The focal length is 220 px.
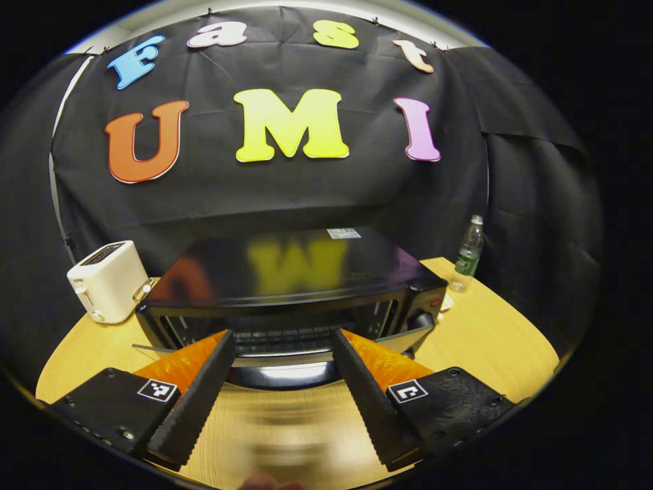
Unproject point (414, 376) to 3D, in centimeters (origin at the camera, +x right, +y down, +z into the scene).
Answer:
(4.8, 7.2, 8.3)

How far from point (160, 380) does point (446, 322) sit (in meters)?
0.448

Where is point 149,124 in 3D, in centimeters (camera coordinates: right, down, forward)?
(-50.1, -42.5, 38.5)

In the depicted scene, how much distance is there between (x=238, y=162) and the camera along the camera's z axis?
0.533 m

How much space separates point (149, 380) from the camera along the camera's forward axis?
5.1cm

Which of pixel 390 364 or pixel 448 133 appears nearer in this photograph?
pixel 390 364

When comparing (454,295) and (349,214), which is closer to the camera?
(454,295)

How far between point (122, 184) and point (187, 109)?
328 millimetres

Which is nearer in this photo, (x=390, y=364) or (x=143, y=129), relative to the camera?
(x=390, y=364)

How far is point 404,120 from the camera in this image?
596 mm

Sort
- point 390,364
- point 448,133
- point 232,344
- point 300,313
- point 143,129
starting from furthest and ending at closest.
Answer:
1. point 448,133
2. point 143,129
3. point 300,313
4. point 232,344
5. point 390,364

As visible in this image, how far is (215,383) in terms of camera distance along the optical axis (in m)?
0.085

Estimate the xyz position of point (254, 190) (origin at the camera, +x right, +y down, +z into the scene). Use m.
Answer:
(-0.196, -0.174, 0.567)

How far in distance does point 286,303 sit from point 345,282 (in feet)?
0.191

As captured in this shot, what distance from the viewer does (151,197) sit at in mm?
459

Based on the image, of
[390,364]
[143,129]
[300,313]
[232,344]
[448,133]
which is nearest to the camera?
[390,364]

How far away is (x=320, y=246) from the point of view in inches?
10.49

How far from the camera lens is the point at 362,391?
83 millimetres

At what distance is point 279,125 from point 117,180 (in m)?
0.535

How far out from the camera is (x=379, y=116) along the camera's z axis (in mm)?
591

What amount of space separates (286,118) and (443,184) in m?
0.596

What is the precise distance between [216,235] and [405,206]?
601 millimetres

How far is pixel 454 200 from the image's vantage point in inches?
28.92
